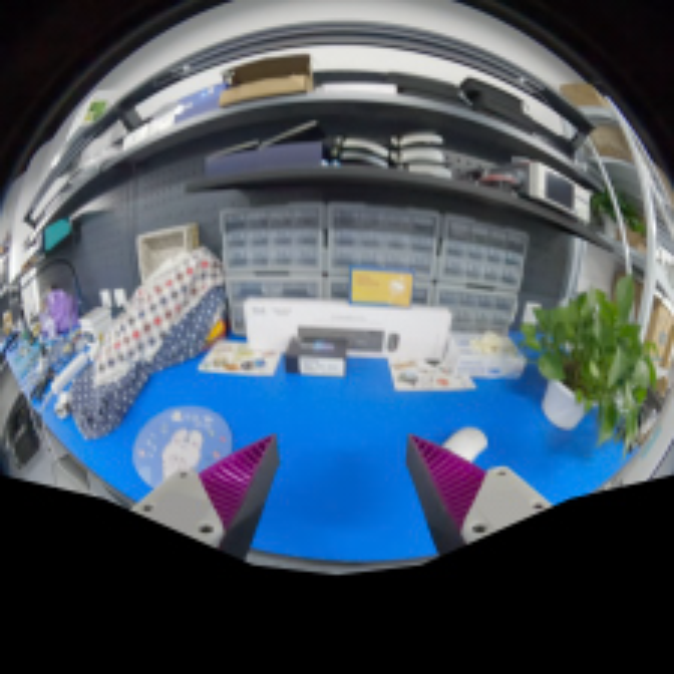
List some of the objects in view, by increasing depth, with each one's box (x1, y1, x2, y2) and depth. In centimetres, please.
- white computer mouse: [442, 427, 487, 460], 38.1 cm
- round blue mouse pad: [132, 406, 232, 487], 40.3 cm
- purple object: [205, 141, 322, 178], 46.2 cm
- polka dot cloth: [93, 247, 223, 385], 56.9 cm
- small black box: [286, 337, 346, 376], 59.2 cm
- yellow box: [352, 268, 412, 307], 59.7 cm
- clear plastic drawer cabinet: [328, 202, 439, 280], 60.8 cm
- sticker sheet: [388, 358, 475, 391], 61.8 cm
- clear plastic drawer cabinet: [220, 202, 325, 277], 62.8 cm
- sticker sheet: [199, 340, 280, 376], 66.8 cm

